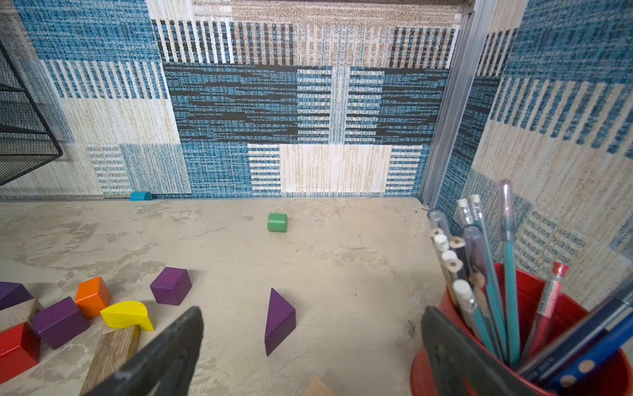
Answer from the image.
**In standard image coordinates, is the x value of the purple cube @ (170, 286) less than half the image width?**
yes

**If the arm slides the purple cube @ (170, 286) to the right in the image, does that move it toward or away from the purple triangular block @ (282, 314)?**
toward

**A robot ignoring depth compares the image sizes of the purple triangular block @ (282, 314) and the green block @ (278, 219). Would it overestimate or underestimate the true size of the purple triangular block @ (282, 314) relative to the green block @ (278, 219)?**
overestimate

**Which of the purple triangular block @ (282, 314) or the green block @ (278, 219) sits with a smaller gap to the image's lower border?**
the purple triangular block

